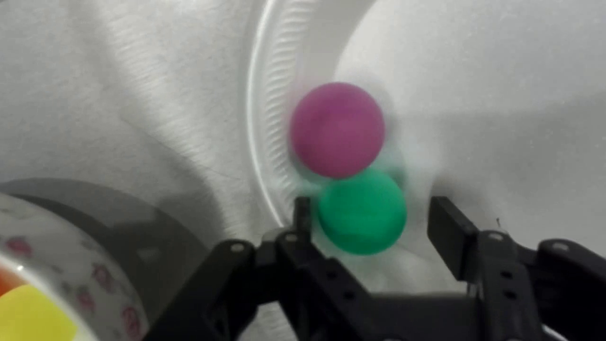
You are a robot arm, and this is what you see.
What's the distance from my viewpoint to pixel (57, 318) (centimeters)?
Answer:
16.8 cm
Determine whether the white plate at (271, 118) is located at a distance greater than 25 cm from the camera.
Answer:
nope
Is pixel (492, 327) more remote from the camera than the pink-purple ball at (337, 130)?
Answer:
nope
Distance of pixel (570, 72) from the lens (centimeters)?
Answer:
16.4 cm
